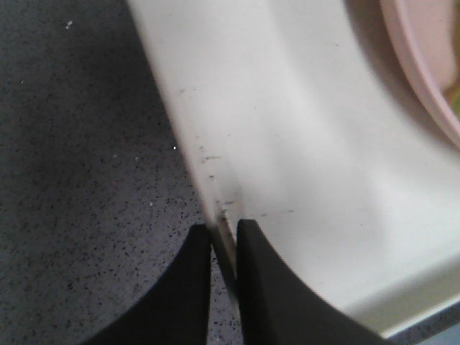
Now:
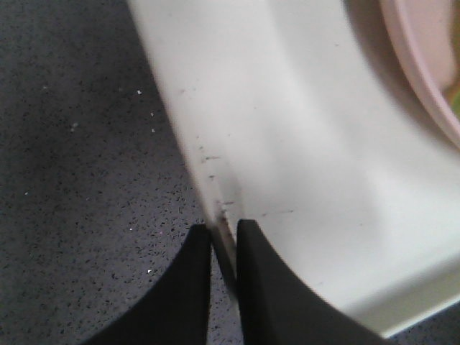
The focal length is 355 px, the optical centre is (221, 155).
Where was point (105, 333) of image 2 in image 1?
on the gripper
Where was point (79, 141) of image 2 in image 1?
[73, 45]
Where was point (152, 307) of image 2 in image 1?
on the gripper
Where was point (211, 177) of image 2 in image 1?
moved
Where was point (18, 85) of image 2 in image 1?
out of view
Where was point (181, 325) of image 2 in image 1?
on the gripper
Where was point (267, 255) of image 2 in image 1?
on the gripper
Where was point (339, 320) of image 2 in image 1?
on the gripper
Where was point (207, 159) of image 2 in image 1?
moved
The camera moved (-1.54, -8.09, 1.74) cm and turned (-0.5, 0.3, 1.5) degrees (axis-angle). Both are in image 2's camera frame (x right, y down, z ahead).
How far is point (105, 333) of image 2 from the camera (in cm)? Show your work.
Same point in image 1: it moves with the camera, so can't triangulate
Estimated depth ~ 6.0 cm
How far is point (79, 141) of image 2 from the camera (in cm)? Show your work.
Same point in image 1: (73, 45)
Lens distortion: small
Without the rotation = (73, 45) rotated by (0.5, -0.3, -1.5) degrees = (68, 45)
Shift in y = 45 - 141 = -96 px
Pixels from centre = 45 - 155 = -110 px
Depth = (focal length * move down - pixels from centre * move ahead) / shift = (355 * (-8.09) - (-110) * 1.74) / (-96) = (-2871.95 - (-191.4)) / (-96) = -2680.55 / (-96) = 27.9 cm
